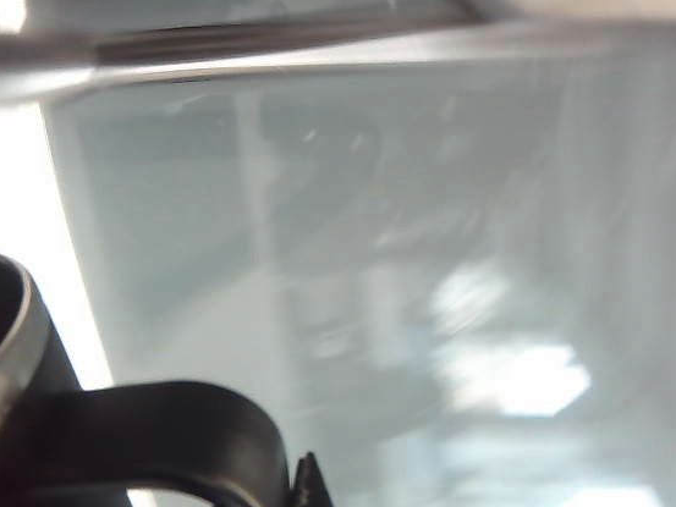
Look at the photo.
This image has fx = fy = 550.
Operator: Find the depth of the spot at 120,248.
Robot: Close to 376 mm.
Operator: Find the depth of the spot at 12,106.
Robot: Close to 286 mm.
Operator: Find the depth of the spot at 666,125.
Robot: Close to 321 mm.
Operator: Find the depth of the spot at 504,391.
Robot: Close to 380 mm.
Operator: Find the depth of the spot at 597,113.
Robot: Close to 322 mm.
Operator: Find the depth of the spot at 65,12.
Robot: Close to 328 mm.
